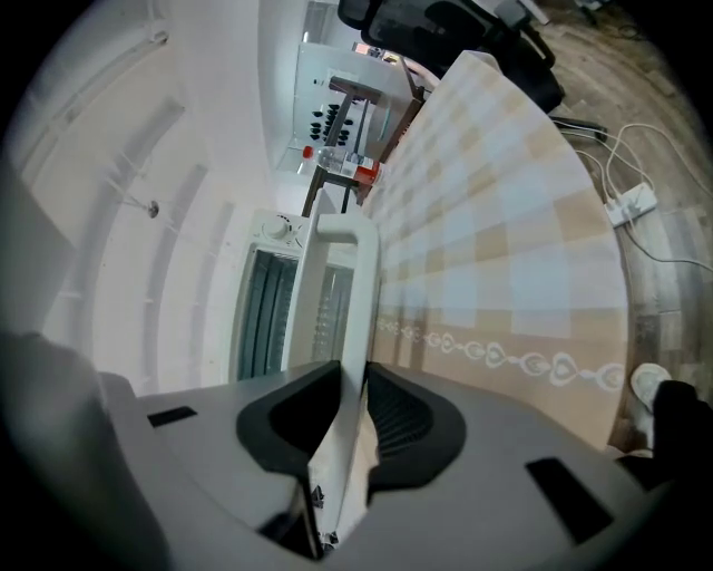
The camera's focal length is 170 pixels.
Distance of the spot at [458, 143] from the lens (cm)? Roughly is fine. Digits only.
16
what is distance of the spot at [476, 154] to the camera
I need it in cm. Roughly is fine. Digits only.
13
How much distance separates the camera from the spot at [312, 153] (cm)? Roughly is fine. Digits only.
34
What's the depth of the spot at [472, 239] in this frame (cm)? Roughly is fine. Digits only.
14
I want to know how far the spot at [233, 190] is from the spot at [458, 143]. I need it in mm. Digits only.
4751
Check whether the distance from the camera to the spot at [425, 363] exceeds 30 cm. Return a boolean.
false
